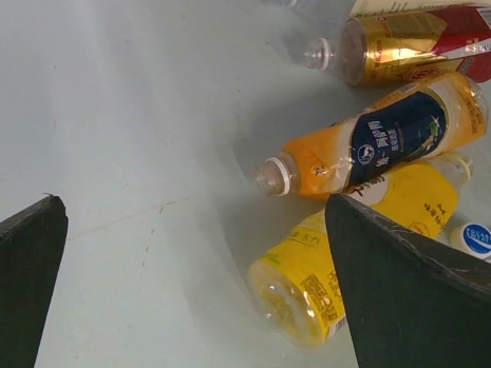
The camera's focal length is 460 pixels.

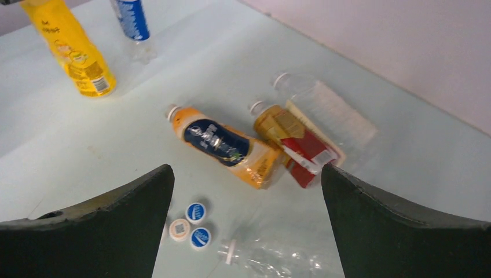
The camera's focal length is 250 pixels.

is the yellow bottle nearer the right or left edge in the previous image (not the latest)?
right

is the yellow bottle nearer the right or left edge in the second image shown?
left

